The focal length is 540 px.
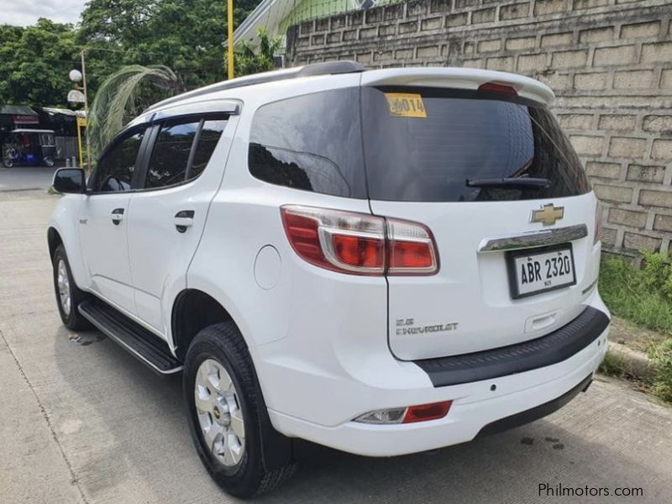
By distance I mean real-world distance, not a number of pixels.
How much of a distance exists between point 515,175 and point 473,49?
15.1 feet

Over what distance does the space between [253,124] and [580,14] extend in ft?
14.1

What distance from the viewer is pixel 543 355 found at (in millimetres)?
2201

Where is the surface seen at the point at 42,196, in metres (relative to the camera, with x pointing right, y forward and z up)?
(-9.34, 17.20, 1.78)

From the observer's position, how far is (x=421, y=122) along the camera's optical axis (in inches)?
82.5

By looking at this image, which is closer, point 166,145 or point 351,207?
point 351,207

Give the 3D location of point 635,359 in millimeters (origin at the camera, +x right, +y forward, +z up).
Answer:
(2121, 3828, -765)

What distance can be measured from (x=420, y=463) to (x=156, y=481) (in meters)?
1.31

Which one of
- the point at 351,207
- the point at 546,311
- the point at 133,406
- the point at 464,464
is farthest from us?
the point at 133,406

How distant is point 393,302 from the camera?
189cm

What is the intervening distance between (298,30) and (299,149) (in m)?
7.55

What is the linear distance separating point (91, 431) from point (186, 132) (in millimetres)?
1763

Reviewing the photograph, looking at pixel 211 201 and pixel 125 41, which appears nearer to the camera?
pixel 211 201

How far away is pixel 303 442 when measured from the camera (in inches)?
88.2

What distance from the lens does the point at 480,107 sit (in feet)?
7.45

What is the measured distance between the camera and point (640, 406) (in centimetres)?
346

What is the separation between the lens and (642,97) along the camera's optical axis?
16.0ft

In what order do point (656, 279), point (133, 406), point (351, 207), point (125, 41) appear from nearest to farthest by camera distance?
1. point (351, 207)
2. point (133, 406)
3. point (656, 279)
4. point (125, 41)

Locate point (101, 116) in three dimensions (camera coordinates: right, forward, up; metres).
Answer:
(-5.66, 13.04, 3.27)

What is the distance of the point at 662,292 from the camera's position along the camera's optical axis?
470 cm

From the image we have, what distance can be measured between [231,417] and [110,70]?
26934mm

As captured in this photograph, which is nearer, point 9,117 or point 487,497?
point 487,497

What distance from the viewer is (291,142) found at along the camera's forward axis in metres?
2.21
